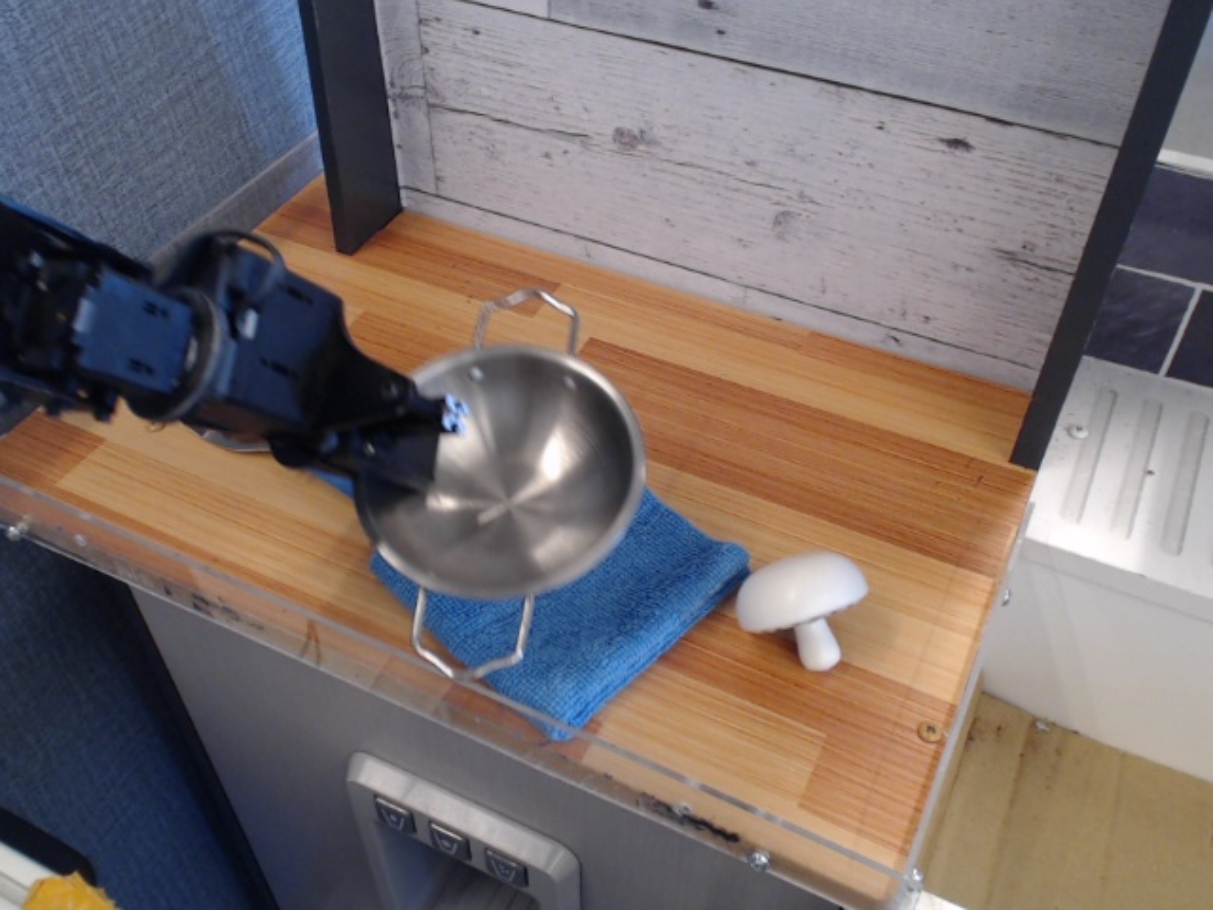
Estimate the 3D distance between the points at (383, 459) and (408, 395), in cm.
4.0
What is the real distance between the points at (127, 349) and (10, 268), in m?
0.040
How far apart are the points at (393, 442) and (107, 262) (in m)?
0.100
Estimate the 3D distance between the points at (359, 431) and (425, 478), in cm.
3.6
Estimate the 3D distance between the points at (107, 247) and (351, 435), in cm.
9.3
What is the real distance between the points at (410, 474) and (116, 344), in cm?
10.9
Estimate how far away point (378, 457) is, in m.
0.363
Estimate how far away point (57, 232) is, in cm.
28.8
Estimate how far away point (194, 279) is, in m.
0.331
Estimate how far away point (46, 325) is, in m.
0.300
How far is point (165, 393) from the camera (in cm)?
31.4
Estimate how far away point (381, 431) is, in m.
0.363
